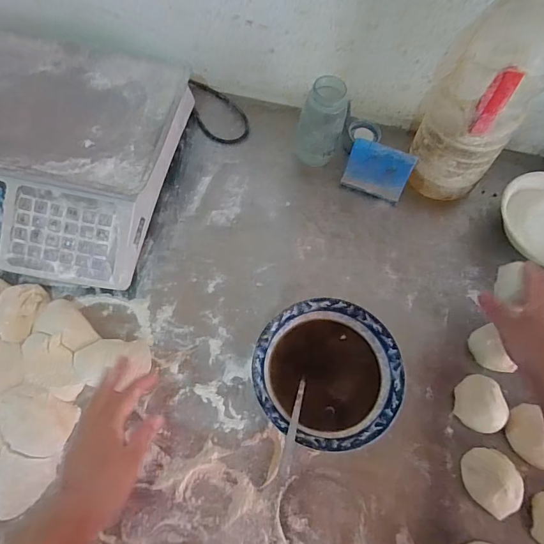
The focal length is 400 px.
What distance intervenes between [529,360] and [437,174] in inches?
12.01

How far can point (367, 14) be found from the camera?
0.546 metres

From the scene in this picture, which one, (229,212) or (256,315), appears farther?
(229,212)

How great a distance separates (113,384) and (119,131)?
1.120 ft

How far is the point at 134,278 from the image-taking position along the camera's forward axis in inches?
22.29

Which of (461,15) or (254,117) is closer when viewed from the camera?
(461,15)

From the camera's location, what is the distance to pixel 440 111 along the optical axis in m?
0.535

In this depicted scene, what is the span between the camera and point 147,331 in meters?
0.534

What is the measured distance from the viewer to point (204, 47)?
25.57 inches

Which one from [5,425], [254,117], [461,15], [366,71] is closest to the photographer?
[5,425]

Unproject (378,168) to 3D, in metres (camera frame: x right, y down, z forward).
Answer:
(0.165, -0.160, 0.621)

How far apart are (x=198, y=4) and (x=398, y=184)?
40.6cm

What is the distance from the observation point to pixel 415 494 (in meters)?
0.469

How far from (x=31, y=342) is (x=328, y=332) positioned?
1.216 ft

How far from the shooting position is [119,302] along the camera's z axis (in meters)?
0.549

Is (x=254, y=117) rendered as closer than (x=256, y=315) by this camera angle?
No

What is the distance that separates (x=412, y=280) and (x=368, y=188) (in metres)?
0.165

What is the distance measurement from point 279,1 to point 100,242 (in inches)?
16.82

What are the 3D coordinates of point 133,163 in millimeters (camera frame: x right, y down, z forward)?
(-183, -143, 526)

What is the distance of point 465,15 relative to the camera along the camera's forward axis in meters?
0.531

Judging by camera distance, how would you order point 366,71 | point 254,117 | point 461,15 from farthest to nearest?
point 254,117 → point 366,71 → point 461,15

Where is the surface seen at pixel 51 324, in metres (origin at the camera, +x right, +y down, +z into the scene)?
(-0.278, 0.066, 0.503)

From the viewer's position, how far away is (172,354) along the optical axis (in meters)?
0.524
